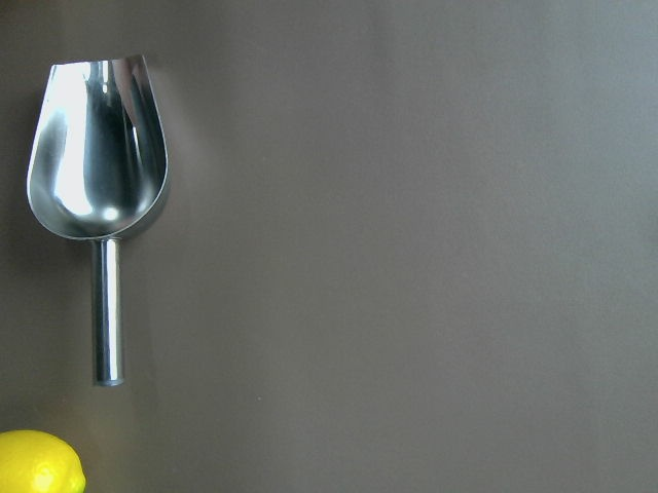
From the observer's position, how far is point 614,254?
352 millimetres

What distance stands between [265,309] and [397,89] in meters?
0.19

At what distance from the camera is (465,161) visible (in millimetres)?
357

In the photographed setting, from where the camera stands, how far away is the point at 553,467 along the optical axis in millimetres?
346

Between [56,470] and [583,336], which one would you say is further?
[583,336]

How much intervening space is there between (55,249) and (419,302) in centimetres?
27.9

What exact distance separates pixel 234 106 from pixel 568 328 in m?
0.30

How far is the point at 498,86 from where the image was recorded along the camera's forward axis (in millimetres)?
359

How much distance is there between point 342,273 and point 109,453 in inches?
8.64

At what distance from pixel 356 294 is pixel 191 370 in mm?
135

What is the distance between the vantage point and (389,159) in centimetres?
35.8

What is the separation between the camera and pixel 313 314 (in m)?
0.35

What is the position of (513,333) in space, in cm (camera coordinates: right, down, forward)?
(13.5, 6.5, 35.1)

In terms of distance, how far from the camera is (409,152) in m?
0.36

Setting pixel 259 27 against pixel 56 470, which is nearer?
pixel 56 470

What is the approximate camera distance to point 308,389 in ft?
1.16

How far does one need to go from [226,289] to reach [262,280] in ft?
0.09

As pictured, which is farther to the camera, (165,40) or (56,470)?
(165,40)

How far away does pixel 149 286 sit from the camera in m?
0.36

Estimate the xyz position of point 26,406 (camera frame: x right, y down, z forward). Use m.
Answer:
(-0.229, 0.121, 0.356)

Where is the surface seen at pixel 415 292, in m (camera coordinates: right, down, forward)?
(0.064, 0.035, 0.353)
